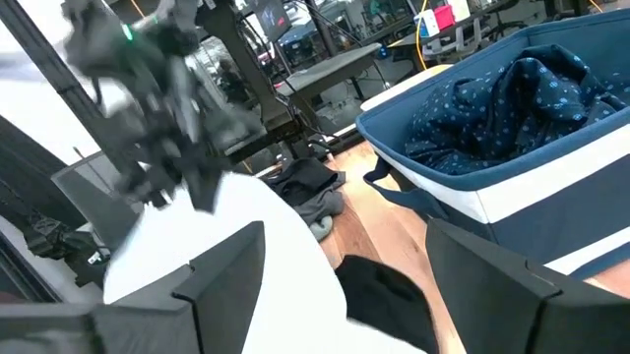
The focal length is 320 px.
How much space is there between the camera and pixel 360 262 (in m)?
0.347

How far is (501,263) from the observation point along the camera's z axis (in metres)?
0.072

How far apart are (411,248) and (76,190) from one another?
2.947 meters

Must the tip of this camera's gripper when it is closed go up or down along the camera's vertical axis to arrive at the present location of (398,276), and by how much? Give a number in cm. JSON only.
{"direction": "down", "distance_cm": 7.5}

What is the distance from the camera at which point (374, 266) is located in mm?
328

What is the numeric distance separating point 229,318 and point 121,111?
0.295 m

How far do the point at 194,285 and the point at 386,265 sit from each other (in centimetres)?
28.7

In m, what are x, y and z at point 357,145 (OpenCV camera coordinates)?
(0.091, -0.078, 0.764)

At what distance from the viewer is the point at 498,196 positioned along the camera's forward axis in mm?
179

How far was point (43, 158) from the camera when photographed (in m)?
2.426

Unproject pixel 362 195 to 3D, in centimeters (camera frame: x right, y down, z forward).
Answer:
(7.0, 2.8, 52.1)

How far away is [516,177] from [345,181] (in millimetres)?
431

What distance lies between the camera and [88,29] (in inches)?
11.80

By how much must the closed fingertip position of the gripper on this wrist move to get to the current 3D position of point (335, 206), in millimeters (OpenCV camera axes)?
(14, 28, 399)

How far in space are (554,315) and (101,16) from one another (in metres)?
0.394

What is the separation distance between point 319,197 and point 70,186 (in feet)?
9.031

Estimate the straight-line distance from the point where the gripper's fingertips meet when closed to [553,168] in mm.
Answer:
139

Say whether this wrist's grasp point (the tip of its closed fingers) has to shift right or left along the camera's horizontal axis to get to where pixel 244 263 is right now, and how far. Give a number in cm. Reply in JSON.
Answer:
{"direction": "left", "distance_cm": 3.0}

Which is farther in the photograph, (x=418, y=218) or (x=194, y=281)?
(x=418, y=218)

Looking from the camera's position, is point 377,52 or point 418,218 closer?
point 418,218

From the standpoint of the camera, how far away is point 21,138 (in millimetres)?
2358

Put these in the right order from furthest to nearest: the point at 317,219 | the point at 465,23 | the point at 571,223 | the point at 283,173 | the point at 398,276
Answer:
the point at 465,23
the point at 283,173
the point at 317,219
the point at 398,276
the point at 571,223

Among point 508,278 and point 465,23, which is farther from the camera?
point 465,23

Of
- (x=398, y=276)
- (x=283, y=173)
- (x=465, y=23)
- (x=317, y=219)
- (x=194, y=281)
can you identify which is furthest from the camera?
(x=465, y=23)

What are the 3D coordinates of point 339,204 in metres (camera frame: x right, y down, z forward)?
(0.031, 0.042, 0.514)

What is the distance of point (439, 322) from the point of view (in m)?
0.266

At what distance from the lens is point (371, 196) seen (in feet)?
1.654
